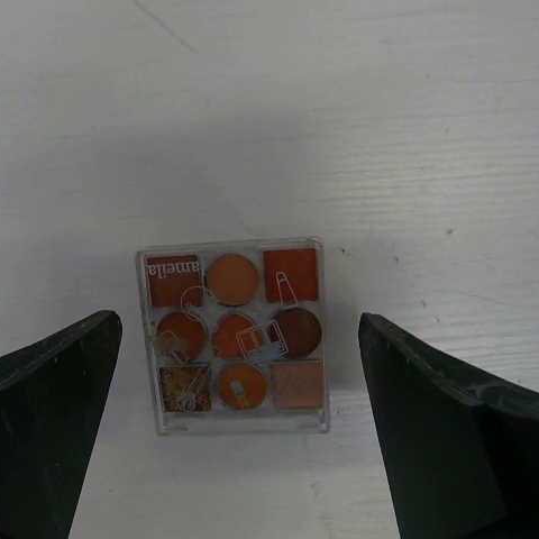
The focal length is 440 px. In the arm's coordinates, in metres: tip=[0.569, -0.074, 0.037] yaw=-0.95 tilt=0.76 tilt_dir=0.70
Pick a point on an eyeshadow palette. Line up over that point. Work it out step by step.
Eyeshadow palette: at (233, 311)
Spot straight below the gripper: (240, 316)
Gap right in the picture ~ -0.002 m
Gap up in the picture ~ 0.002 m
Picture right, in the arm's axes = (cos(yaw), sin(yaw)) = (cos(-0.95), sin(-0.95)) = (0.582, -0.813)
Picture up, in the arm's axes = (-sin(yaw), cos(yaw)) = (0.813, 0.582)
Move = gap right * picture right + gap up * picture up = -0.002 * (0.582, -0.813) + 0.002 * (0.813, 0.582) = (0.000, 0.003) m
New position = tip + move = (0.569, -0.074) + (0.000, 0.003) = (0.569, -0.071) m
Distance to move = sqrt(0.000**2 + 0.003**2) = 0.003 m
Lined up to begin with (within 0.02 m)? 0.003 < 0.02, so yes
